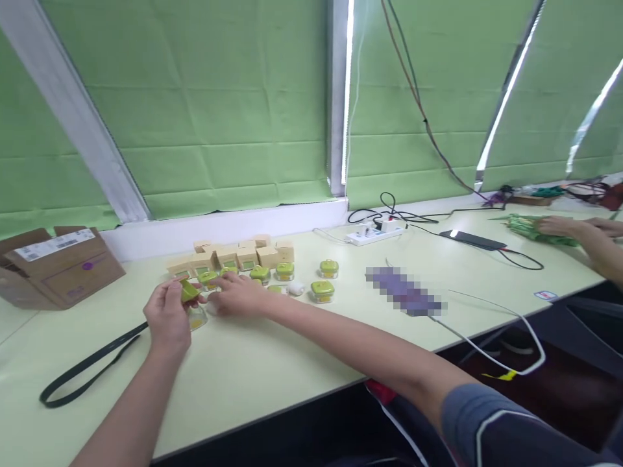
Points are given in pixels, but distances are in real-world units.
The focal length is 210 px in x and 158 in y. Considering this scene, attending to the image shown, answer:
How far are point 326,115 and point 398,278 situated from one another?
75.9 cm

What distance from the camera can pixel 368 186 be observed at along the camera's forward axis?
89.3 cm

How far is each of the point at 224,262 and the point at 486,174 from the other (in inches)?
52.32

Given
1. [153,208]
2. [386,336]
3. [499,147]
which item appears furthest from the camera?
[499,147]

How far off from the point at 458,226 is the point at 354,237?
45.1 cm

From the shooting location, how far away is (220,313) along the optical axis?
40.7 cm

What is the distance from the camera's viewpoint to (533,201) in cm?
110.5

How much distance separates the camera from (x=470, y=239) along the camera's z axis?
74.5cm

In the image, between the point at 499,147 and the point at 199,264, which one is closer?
the point at 199,264

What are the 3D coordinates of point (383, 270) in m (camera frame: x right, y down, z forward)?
(0.168, 0.116, 0.513)

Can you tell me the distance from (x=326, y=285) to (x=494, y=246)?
0.587 m

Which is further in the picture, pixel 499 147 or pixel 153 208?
pixel 499 147

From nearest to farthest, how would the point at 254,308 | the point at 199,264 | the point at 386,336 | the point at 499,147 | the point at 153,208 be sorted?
the point at 386,336, the point at 254,308, the point at 199,264, the point at 153,208, the point at 499,147

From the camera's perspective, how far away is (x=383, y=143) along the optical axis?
0.802 meters

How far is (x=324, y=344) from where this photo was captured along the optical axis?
0.287 m

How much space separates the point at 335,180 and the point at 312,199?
0.141 m

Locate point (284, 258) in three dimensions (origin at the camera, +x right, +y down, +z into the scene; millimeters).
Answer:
(-81, 98, 604)

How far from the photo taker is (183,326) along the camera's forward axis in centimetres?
28.6

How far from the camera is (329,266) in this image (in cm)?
52.7

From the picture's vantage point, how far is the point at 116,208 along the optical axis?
24.24 inches

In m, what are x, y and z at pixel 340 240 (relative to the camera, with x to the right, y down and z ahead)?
(0.100, 0.031, 0.747)

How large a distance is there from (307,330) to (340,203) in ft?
2.220
